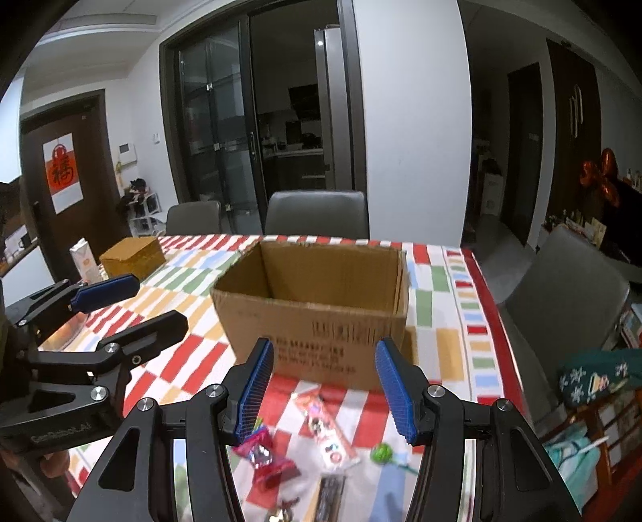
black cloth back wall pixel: black cloth back wall not visible
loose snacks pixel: (327, 430)
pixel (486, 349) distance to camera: 0.340 m
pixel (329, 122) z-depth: 1.410 m
